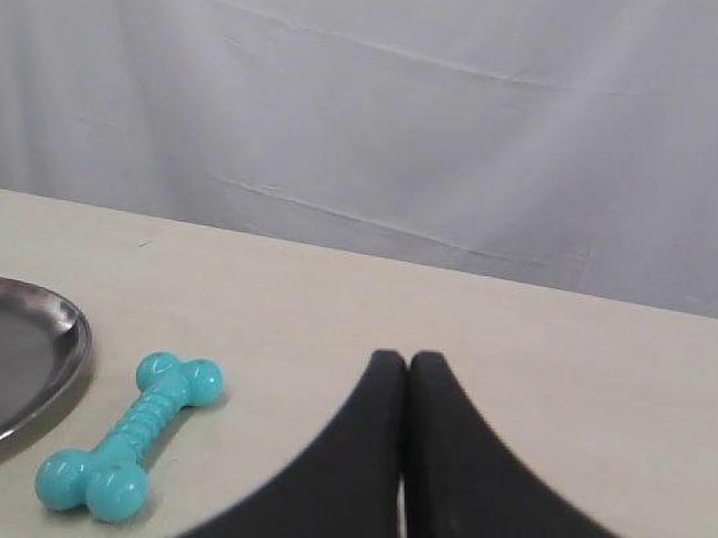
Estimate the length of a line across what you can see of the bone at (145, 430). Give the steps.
True size ≈ 12.8 cm
Edges: (70, 509), (211, 362)
Apparent size = √((211 − 70)² + (509 − 362)²) = 204 px
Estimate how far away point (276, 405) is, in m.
0.470
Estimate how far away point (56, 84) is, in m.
1.069
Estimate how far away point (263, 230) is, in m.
1.141
